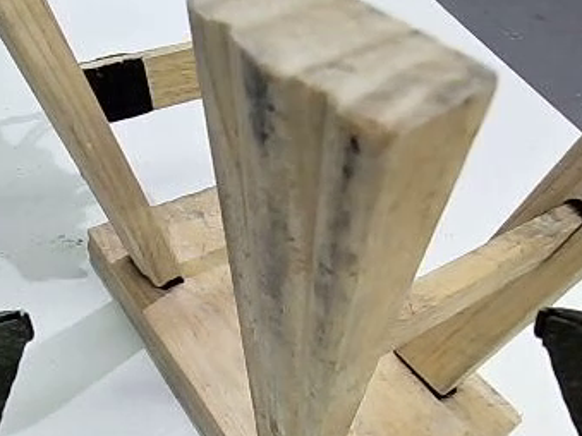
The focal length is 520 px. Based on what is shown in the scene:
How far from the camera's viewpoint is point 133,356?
283 millimetres

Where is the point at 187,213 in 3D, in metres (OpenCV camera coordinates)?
(-0.062, -0.002, 0.318)

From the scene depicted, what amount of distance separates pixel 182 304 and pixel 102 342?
56 mm

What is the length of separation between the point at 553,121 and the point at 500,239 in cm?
39.7

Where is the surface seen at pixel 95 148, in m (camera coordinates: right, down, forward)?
(-0.078, -0.027, 0.213)

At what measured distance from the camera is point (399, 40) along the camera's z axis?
0.07 meters

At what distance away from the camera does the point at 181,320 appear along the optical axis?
0.877ft

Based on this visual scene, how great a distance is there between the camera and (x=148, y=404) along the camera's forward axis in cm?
26.2

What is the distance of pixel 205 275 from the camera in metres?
0.29

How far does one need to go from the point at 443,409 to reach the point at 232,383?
0.10 metres

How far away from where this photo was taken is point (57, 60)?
7.47 inches

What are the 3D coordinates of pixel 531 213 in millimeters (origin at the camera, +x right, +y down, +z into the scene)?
(88, -1, 195)

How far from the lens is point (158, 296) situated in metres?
0.28

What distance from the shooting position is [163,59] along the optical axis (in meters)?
0.25

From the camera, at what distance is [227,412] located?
0.762ft

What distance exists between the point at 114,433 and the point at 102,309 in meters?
0.08

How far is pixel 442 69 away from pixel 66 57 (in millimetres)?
161
